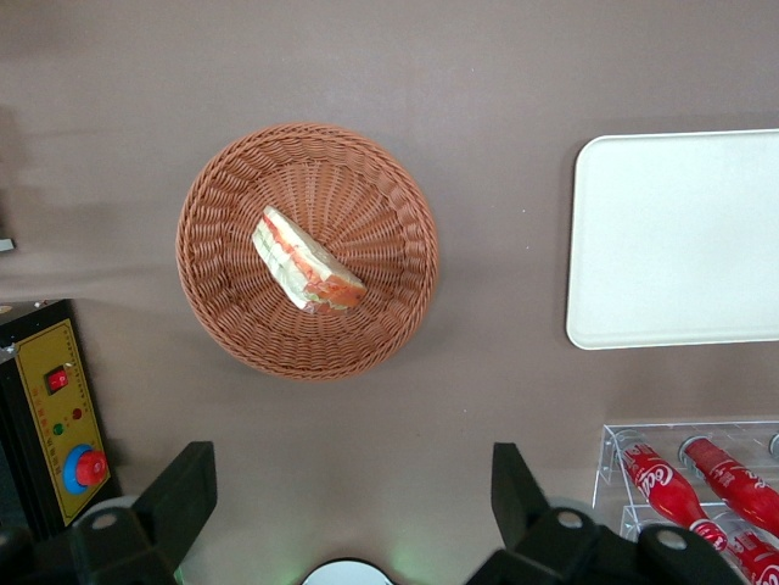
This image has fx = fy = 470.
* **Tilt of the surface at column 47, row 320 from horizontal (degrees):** 89°
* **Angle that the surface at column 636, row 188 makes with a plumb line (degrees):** 90°
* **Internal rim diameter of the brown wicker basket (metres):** 0.272 meters
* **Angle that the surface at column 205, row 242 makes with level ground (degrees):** 58°
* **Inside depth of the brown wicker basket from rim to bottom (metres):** 0.045 meters
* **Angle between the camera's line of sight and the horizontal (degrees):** 75°
